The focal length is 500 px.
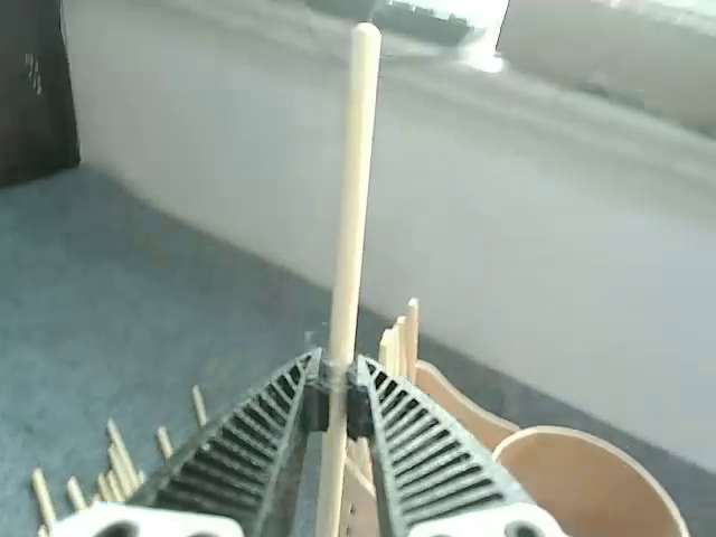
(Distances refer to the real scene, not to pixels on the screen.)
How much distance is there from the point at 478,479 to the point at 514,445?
143 millimetres

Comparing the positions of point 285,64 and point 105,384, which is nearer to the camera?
point 105,384

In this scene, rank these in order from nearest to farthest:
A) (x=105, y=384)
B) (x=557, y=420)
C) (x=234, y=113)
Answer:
(x=105, y=384) < (x=557, y=420) < (x=234, y=113)

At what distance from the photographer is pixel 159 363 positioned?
45.2 centimetres

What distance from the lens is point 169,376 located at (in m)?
0.440

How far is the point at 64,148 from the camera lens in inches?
28.07

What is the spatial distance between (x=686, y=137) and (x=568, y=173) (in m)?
0.087

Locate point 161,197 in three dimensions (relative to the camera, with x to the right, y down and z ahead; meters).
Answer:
(-0.276, -0.094, 0.666)

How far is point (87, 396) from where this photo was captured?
1.343 feet

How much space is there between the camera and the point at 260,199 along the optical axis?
1.918ft

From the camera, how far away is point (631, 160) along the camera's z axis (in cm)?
37.2

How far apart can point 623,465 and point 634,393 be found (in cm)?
28.9

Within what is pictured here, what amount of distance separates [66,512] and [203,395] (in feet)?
0.414

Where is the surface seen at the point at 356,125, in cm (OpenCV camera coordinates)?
(-0.3, -3.2, 11.4)

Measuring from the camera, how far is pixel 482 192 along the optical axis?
44.7 centimetres

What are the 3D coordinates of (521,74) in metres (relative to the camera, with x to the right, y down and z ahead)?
(0.110, -0.142, 0.370)

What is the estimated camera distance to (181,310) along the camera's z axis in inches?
20.22

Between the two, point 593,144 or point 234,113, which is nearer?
point 593,144

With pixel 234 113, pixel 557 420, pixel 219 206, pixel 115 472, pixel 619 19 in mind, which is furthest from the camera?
pixel 219 206

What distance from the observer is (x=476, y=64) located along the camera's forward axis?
14.87 inches

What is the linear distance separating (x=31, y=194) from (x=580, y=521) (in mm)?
706

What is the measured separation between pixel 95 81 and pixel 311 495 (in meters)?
0.566
